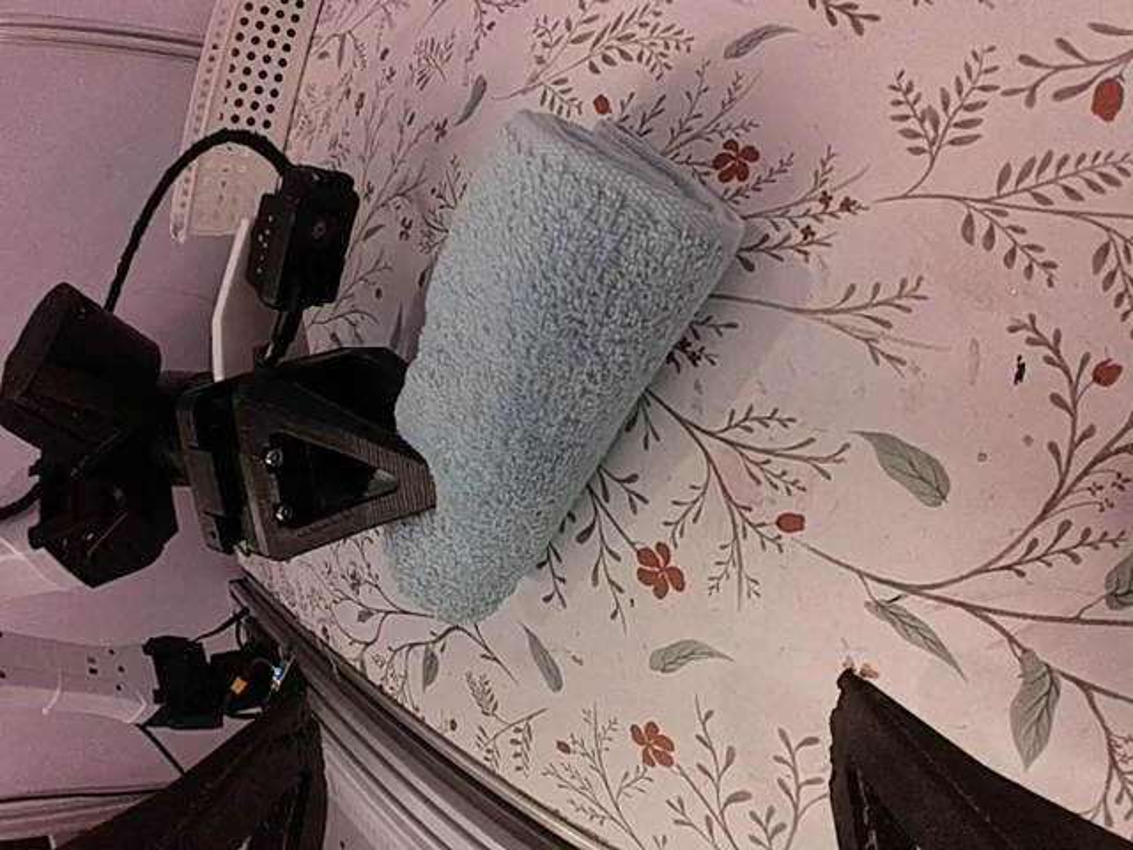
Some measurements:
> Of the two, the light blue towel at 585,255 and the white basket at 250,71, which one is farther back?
the white basket
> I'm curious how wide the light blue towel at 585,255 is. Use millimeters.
about 64 mm
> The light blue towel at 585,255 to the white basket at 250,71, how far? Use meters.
about 0.493 m
